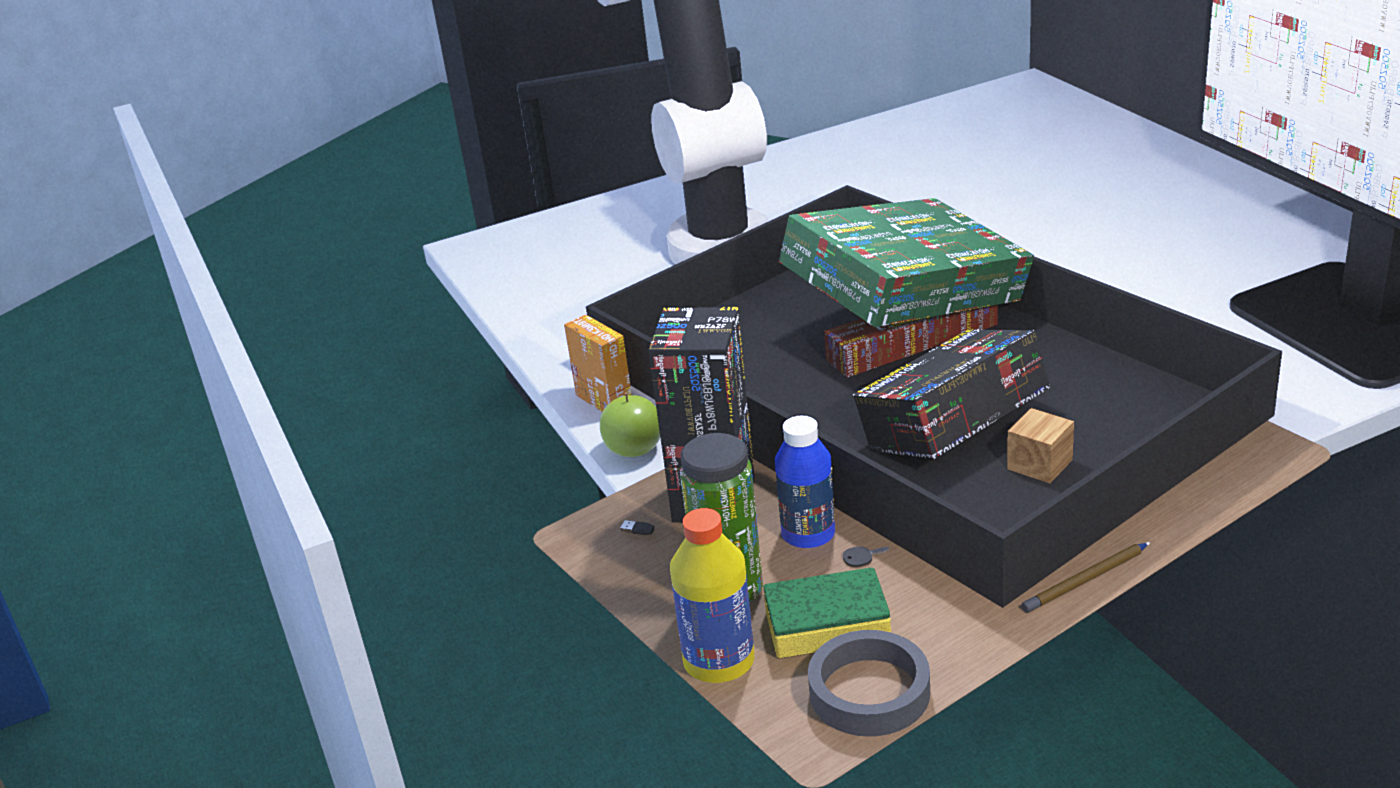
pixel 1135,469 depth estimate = 1.34 m
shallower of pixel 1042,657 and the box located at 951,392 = the box located at 951,392
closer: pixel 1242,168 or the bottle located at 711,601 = the bottle located at 711,601
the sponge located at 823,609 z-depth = 1.26 m
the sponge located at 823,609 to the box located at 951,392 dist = 0.28 m
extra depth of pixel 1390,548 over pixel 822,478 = 0.60 m
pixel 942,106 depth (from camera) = 2.23 m
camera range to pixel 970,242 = 1.62 m
